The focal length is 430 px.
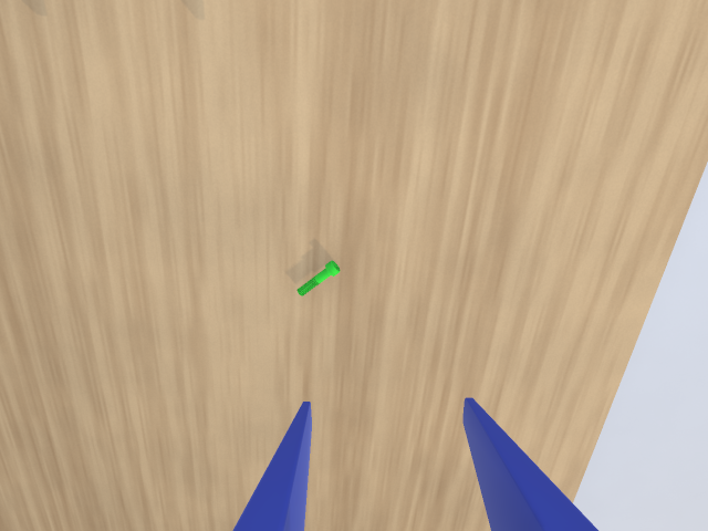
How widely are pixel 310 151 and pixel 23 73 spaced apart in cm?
10.7

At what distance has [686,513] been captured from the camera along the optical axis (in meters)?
0.246

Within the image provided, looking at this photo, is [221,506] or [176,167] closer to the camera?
[176,167]

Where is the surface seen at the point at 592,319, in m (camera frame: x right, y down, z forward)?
(0.109, 0.024, 0.194)

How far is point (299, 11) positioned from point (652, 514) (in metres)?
0.317

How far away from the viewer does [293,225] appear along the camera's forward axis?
0.178 metres

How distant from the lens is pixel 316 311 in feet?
0.636

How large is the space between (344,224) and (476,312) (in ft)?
0.238

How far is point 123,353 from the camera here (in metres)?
0.204

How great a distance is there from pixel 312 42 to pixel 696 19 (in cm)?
13.3

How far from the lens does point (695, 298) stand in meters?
0.191

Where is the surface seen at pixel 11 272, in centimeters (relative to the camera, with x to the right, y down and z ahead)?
(-15.1, 0.3, 18.8)

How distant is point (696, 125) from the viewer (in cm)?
16.0

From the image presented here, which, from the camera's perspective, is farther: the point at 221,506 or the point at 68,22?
the point at 221,506

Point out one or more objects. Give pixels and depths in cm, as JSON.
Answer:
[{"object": "bolt", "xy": [320, 278], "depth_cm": 18.2}]

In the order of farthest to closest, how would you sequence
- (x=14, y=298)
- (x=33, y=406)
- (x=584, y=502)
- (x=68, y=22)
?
1. (x=584, y=502)
2. (x=33, y=406)
3. (x=14, y=298)
4. (x=68, y=22)

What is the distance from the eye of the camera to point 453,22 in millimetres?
148

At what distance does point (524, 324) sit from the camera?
19.5 centimetres
